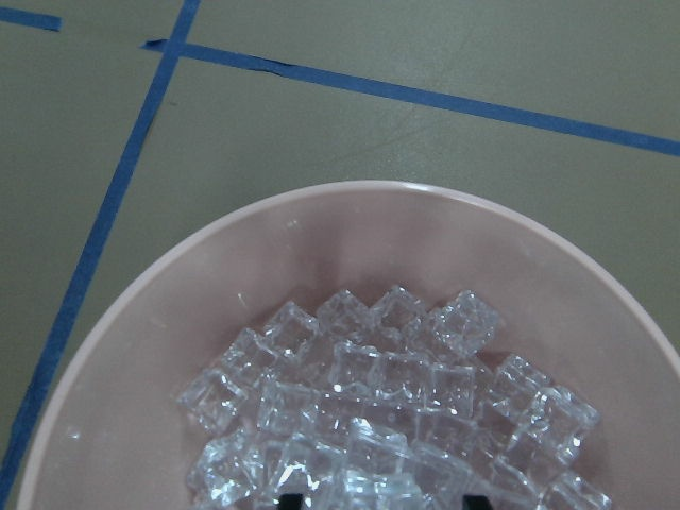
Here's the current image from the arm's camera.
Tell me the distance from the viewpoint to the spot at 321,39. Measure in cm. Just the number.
30.3

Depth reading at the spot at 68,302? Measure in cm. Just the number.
24.9

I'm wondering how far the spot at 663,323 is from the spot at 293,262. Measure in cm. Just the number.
20.3

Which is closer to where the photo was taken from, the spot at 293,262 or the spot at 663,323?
spot at 293,262

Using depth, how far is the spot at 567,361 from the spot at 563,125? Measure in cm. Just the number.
16.5

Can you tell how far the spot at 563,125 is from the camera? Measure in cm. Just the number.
29.2

